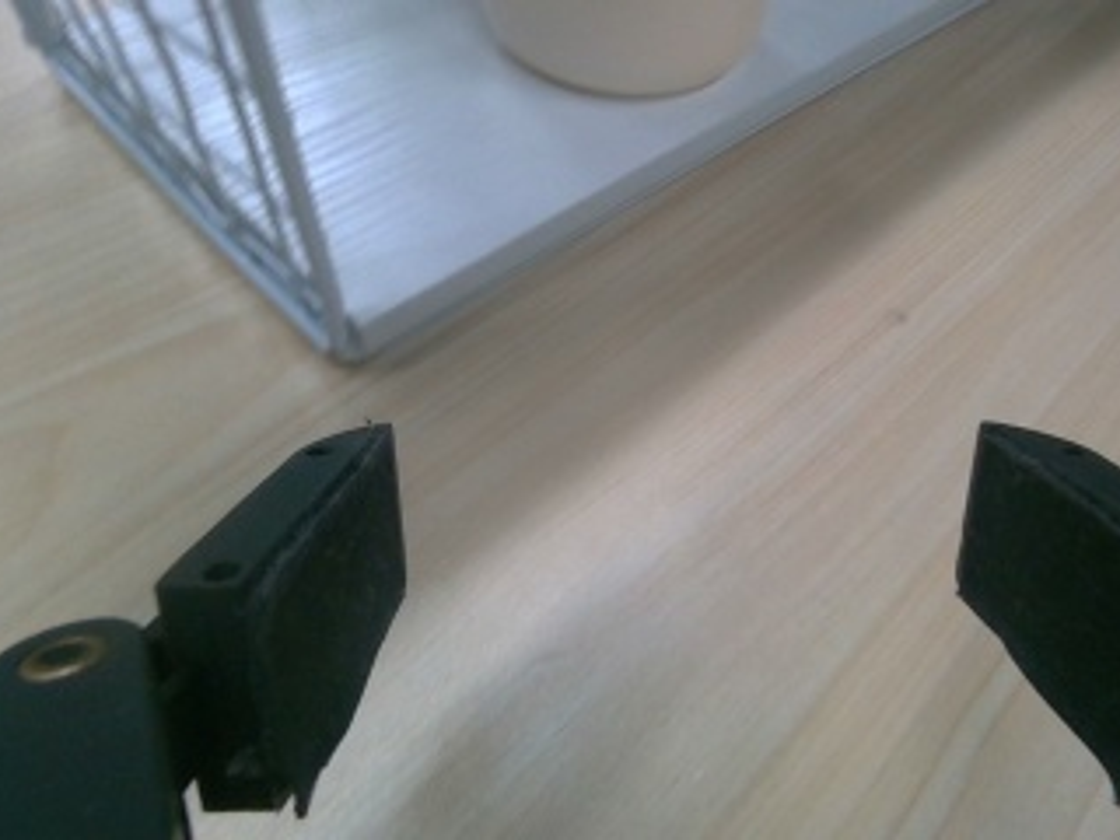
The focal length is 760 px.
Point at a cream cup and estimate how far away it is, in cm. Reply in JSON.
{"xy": [624, 43], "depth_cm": 20.7}
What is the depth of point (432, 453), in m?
0.162
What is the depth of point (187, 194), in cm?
19.5
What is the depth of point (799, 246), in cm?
21.2
